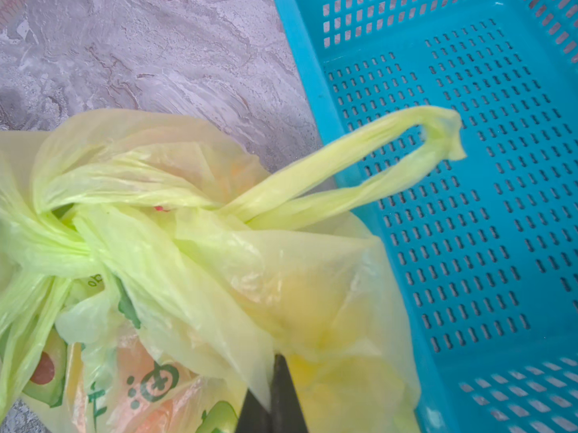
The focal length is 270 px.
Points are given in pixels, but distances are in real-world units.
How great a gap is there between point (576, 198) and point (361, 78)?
0.645ft

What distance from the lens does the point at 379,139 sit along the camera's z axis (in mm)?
112

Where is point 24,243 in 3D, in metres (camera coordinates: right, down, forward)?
(-0.115, 0.011, 0.108)

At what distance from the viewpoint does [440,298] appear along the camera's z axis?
0.211 meters

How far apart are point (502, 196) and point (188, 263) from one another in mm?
249

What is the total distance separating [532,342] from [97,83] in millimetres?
482

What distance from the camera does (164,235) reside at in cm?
9.6

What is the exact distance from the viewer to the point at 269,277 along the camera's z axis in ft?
0.307

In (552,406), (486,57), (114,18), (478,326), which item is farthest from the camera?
(114,18)

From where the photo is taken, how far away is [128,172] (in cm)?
10.5

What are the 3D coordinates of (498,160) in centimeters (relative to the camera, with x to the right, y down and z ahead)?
(17.3, -4.4, 23.8)

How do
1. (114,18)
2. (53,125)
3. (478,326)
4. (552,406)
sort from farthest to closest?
(114,18) > (53,125) > (478,326) > (552,406)

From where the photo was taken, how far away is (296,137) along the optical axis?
0.267 m

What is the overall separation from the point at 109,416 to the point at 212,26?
1.207ft

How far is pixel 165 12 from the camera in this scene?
33.8 cm

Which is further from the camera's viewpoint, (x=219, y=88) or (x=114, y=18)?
(x=114, y=18)

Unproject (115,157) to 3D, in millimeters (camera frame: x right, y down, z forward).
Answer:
(-75, -24, 111)

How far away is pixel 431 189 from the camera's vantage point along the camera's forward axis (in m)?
0.236

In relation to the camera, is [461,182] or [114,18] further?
[114,18]

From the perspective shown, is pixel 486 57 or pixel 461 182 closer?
pixel 461 182

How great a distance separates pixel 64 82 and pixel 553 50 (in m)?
0.521

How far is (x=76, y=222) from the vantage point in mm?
105

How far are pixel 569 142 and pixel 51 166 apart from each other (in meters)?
0.357
